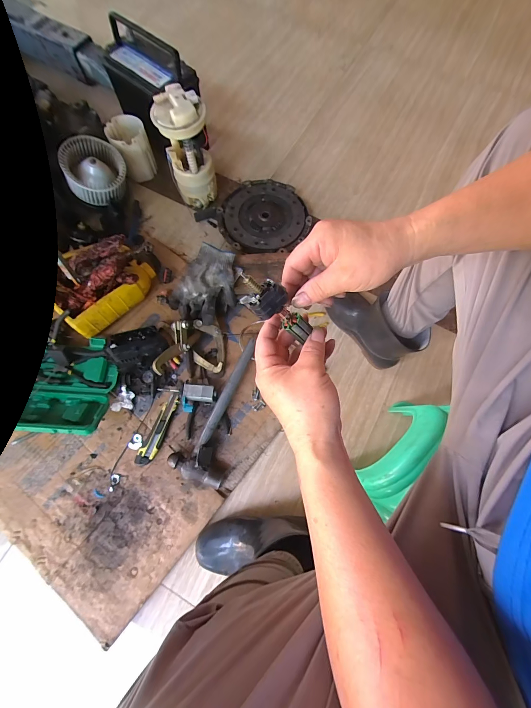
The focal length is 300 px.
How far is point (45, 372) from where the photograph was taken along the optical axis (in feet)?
2.23

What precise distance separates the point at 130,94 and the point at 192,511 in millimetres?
1096

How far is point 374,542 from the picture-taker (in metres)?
0.22

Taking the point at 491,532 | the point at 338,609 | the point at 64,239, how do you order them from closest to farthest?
the point at 338,609, the point at 491,532, the point at 64,239

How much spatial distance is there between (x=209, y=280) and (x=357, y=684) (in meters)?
0.66

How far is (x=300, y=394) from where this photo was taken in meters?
0.26

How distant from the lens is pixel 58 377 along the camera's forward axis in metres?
0.68

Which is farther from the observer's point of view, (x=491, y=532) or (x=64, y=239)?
(x=64, y=239)

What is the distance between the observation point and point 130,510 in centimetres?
61.8

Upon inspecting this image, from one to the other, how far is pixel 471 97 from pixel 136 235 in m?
1.18

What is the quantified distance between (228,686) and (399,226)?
0.37 metres

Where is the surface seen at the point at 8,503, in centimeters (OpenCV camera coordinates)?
(-53.4, 31.1, 61.3)

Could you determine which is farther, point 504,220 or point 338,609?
point 504,220

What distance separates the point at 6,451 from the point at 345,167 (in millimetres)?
1166

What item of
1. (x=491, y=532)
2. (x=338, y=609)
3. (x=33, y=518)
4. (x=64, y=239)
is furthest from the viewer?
(x=64, y=239)

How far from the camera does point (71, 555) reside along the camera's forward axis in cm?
59.1

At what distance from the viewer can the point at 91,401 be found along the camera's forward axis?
2.139 feet

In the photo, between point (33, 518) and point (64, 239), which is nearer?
point (33, 518)

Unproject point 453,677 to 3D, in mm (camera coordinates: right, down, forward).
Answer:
(110, 189, 172)

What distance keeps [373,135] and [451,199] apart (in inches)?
36.26

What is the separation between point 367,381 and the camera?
0.71 meters

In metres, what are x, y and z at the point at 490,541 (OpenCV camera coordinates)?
(0.192, 0.159, 0.251)

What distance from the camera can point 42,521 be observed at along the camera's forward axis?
605 mm
